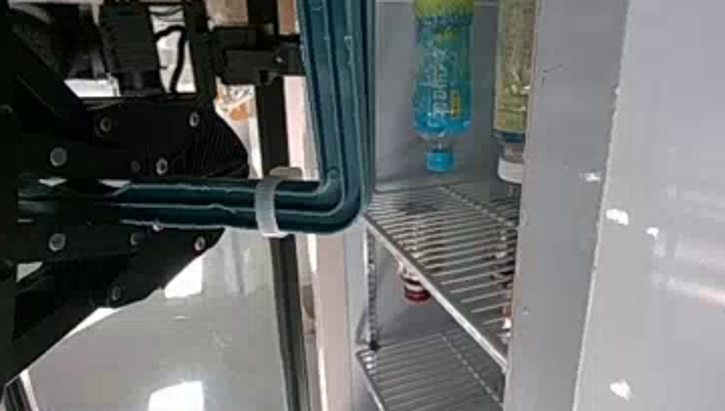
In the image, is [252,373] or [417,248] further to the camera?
[252,373]

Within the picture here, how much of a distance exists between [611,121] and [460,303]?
23.8 cm

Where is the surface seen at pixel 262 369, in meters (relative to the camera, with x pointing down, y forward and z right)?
(0.276, 0.750, -0.166)

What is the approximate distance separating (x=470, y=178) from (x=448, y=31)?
34.1cm

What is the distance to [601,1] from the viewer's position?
134 mm

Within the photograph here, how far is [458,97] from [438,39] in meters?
0.062

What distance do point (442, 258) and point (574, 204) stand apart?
46.3 cm

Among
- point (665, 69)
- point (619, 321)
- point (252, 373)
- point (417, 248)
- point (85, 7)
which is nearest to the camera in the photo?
point (665, 69)

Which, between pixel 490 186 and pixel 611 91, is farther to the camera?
pixel 490 186

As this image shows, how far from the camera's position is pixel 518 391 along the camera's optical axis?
0.200m

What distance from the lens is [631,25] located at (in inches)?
5.10

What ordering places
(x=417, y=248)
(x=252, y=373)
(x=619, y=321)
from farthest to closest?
(x=252, y=373)
(x=417, y=248)
(x=619, y=321)

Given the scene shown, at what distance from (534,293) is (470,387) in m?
0.596

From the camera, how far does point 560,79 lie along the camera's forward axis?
153 mm

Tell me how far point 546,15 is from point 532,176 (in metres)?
0.061

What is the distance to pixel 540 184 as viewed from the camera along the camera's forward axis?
0.554ft

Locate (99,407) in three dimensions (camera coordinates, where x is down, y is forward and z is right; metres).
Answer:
(0.334, 0.746, -0.432)

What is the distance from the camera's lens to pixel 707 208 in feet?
0.422

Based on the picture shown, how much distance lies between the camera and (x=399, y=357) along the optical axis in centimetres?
72.9

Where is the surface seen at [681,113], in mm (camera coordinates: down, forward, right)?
(-28, 128, 99)

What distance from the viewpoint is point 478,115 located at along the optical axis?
2.310ft

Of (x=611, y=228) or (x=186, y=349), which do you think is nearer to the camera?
(x=611, y=228)

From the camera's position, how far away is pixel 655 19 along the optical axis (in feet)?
0.413
